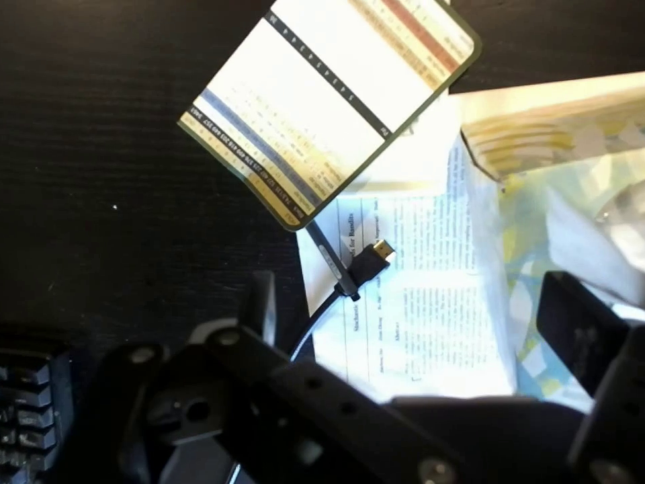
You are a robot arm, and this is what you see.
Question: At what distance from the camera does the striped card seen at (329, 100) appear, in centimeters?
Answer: It's 28.7 cm away.

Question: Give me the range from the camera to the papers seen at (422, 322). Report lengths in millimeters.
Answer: That's 353 mm.

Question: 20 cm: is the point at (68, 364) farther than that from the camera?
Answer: Yes.

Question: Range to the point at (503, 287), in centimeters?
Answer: 19.9 cm or so.

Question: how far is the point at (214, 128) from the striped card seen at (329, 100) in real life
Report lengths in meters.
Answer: They're about 0.071 m apart.

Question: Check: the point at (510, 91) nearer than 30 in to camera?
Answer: Yes.

